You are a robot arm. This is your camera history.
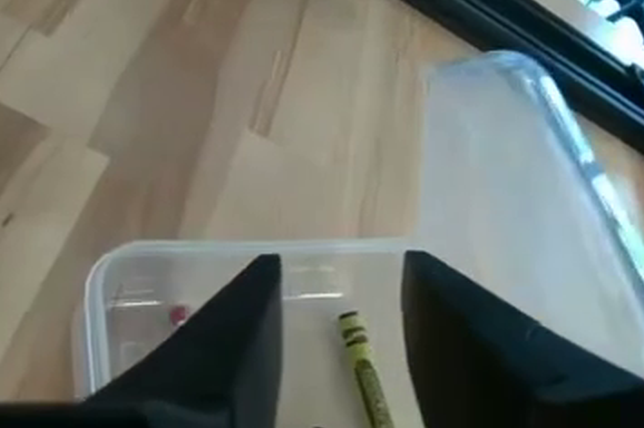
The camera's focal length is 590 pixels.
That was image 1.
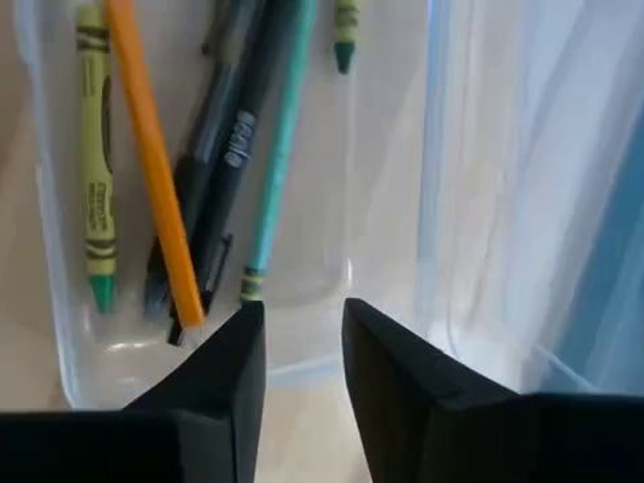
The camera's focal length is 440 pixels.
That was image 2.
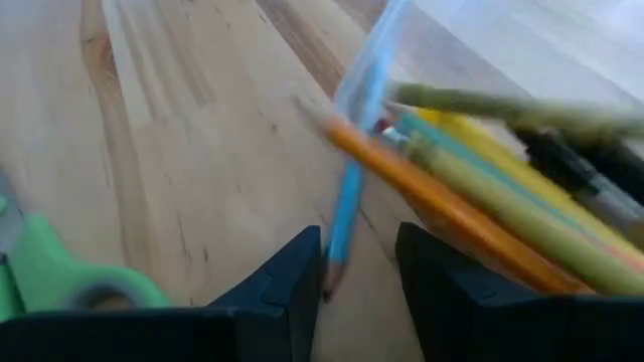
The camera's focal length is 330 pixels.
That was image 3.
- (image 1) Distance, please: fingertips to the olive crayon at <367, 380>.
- 12 cm
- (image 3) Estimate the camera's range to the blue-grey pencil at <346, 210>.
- 12 cm
